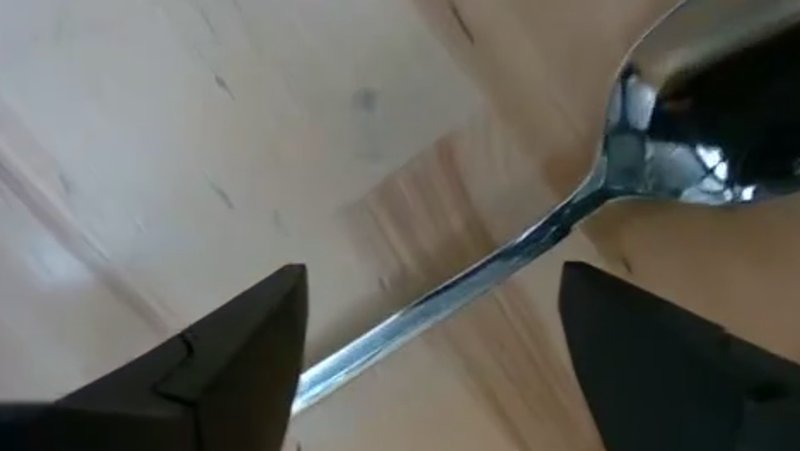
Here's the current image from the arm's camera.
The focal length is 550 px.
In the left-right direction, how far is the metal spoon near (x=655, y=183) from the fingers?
Right: 1.4 in.
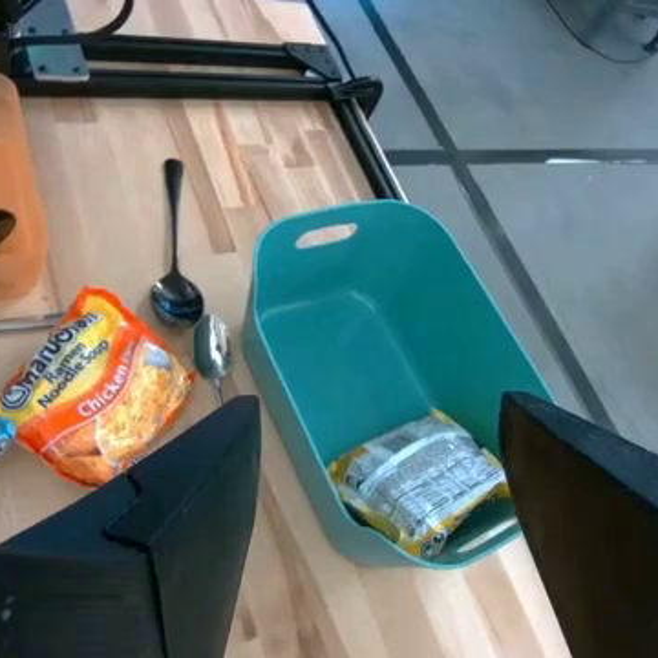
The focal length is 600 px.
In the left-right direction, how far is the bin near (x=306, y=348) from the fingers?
Left: 1.6 in.
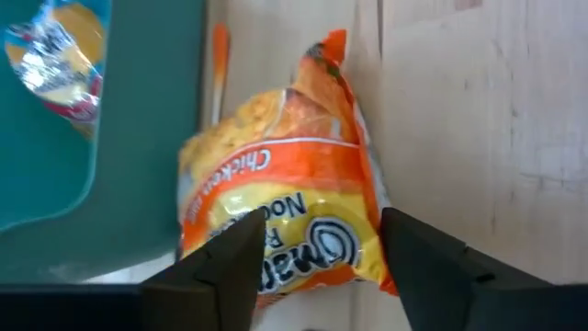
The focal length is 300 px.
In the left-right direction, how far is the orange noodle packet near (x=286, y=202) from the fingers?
Left: 0.5 in.
